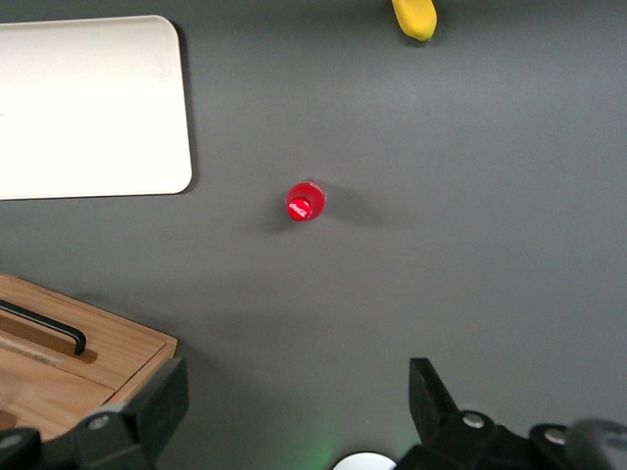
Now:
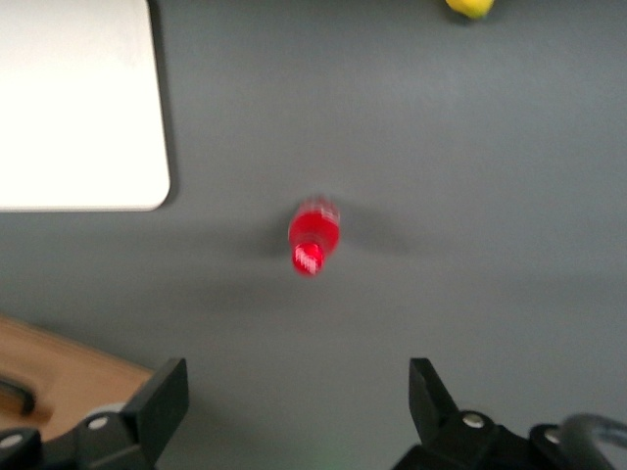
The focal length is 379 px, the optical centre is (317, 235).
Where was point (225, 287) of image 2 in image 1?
[235, 257]
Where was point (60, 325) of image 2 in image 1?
[98, 293]
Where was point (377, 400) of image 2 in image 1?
[363, 355]
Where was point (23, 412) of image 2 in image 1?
[75, 353]
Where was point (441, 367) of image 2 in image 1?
[415, 324]
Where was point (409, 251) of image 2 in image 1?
[383, 224]
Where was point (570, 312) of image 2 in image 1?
[519, 274]
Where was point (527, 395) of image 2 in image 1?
[489, 347]
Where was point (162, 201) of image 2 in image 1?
[185, 186]
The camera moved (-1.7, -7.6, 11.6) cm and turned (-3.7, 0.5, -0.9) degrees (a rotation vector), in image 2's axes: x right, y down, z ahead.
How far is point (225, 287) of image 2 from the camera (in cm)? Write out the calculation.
Same point in image 1: (235, 257)
Lens distortion: small
With the camera's turn undone = (235, 257) rotated by (3.7, -0.5, 0.9) degrees = (232, 231)
Disparity in y = 231 - 287 = -56 px
Pixels from centre = 231 - 235 = -4 px
Depth = (focal length * move down - pixels from centre * move ahead) / disparity = (379 * (-7.6) - (-4) * 11.6) / (-56) = (-2880.4 - (-46.4)) / (-56) = -2834 / (-56) = 50.6 cm
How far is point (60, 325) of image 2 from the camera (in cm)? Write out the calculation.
Same point in image 1: (98, 293)
Lens distortion: small
With the camera's turn undone = (98, 293) rotated by (3.7, -0.5, 0.9) degrees = (95, 265)
Disparity in y = 265 - 325 = -60 px
Pixels from centre = 265 - 235 = 30 px
Depth = (focal length * move down - pixels from centre * move ahead) / disparity = (379 * (-7.6) - 30 * 11.6) / (-60) = (-2880.4 - 348) / (-60) = -3228.4 / (-60) = 53.8 cm
